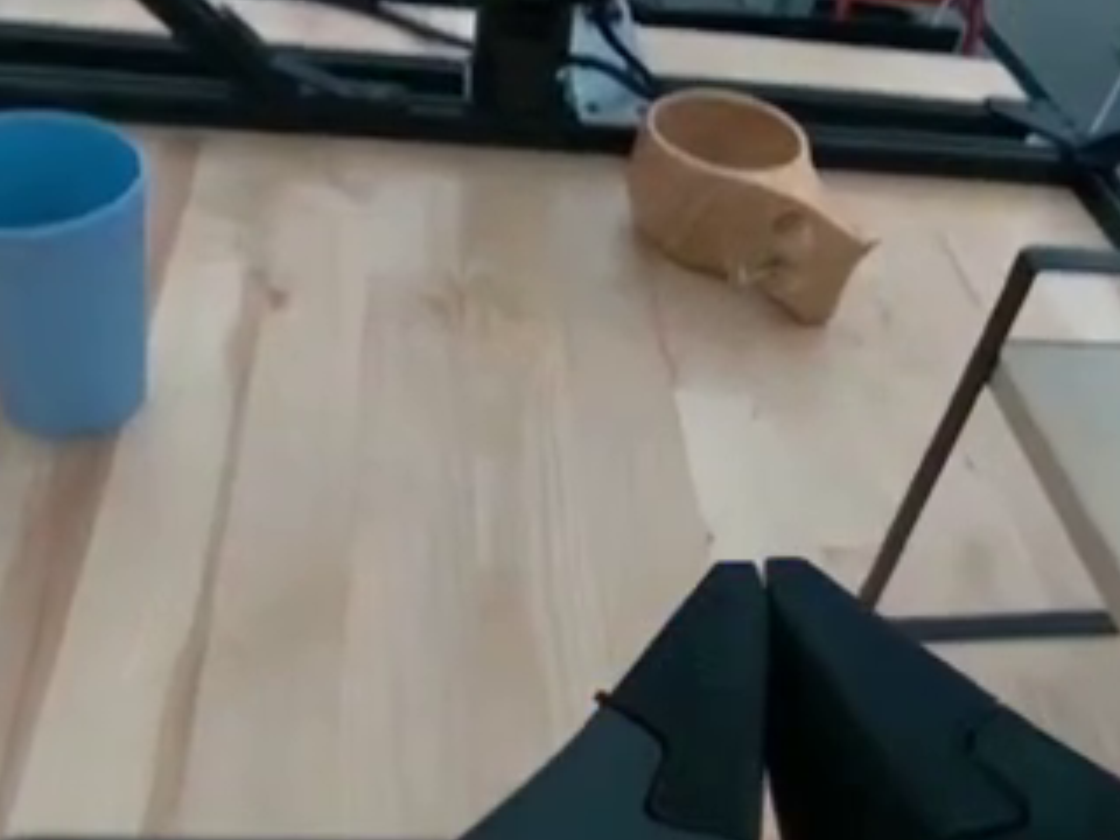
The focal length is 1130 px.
Could you tell me the width of the wooden mug at pixel [722, 180]? No need to be exact. Answer: I'd put it at 0.13 m.
What's the 3D distance the blue cup at pixel [22, 194] to the wooden mug at pixel [722, 180]? No need to be exact. Answer: Close to 0.31 m.
